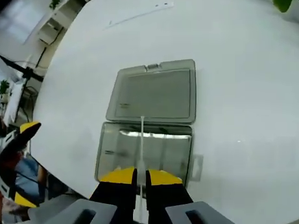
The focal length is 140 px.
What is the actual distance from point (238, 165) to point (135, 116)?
0.638 ft

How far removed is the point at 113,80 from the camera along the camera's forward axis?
1.082 feet

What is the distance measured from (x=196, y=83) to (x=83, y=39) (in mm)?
547

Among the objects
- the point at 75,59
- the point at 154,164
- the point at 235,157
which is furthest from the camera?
the point at 75,59

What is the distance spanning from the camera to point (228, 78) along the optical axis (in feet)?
0.706

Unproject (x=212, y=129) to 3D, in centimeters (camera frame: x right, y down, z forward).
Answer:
(10.3, 2.9, 20.6)

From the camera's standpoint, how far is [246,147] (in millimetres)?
173

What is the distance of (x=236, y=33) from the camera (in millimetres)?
225

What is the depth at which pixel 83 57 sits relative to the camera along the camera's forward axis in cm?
43.8

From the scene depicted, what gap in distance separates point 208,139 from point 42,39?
5097 mm

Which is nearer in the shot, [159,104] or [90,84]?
[159,104]

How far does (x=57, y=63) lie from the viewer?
0.556 meters

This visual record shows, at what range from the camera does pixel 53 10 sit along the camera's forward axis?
7.969ft

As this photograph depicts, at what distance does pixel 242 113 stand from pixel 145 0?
52.0 cm

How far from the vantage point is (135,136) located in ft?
0.852

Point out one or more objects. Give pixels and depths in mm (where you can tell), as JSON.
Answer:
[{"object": "plastic box", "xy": [147, 151], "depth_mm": 241}, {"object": "divider", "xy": [142, 138]}]

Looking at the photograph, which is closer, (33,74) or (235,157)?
(235,157)

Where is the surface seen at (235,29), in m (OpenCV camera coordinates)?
(0.205, -0.190, 0.228)
